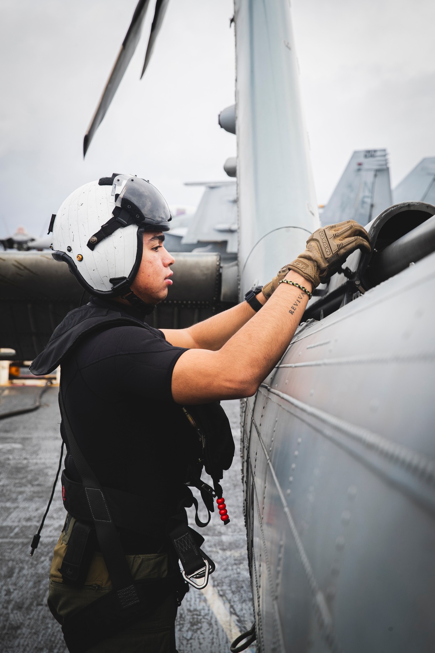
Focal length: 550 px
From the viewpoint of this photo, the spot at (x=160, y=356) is 107 centimeters away.
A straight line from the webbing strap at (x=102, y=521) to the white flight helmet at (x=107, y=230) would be 65 centimeters long.
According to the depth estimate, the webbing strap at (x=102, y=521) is 118 centimeters from the camera.
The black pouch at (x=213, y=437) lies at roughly 128 centimeters from the camera.
